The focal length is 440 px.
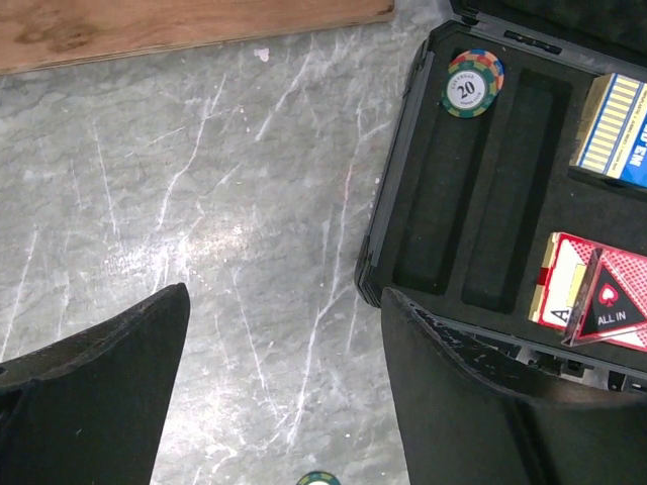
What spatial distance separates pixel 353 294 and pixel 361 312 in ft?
0.054

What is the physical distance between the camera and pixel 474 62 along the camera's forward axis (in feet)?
1.016

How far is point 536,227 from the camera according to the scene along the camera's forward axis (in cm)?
31.8

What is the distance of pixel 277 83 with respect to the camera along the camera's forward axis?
34.8cm

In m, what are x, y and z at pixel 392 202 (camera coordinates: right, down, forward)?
(0.048, -0.028, 0.306)

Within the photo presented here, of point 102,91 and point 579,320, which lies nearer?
point 579,320

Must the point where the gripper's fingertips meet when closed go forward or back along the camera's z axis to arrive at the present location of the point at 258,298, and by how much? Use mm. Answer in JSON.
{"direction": "forward", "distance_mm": 199}

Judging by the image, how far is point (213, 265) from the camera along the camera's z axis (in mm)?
343

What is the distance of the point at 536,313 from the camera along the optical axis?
311mm

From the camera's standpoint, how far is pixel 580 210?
32.1 centimetres

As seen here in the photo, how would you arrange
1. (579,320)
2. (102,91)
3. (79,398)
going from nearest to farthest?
(79,398)
(579,320)
(102,91)

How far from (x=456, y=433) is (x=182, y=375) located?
303 millimetres

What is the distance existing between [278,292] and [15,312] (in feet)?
0.673

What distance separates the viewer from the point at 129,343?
9.6 centimetres

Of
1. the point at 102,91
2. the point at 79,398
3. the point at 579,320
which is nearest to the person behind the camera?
the point at 79,398

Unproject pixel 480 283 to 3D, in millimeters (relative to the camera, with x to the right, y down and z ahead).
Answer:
(118, 31, 334)

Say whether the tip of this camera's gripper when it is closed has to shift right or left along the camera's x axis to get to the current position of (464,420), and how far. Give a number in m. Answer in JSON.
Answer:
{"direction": "right", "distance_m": 0.038}

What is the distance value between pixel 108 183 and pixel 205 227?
3.26 inches

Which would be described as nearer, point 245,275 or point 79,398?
point 79,398

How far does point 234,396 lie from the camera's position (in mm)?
346

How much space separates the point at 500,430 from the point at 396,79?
0.340m

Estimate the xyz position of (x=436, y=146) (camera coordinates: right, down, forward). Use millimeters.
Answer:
(84, -72, 332)

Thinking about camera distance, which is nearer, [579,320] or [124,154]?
[579,320]

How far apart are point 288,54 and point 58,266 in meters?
0.247

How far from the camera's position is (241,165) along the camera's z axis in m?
0.345

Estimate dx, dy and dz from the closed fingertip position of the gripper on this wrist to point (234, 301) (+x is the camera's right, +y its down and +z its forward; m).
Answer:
(-0.058, 0.029, 0.196)

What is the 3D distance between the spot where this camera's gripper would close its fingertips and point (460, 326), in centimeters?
19.9
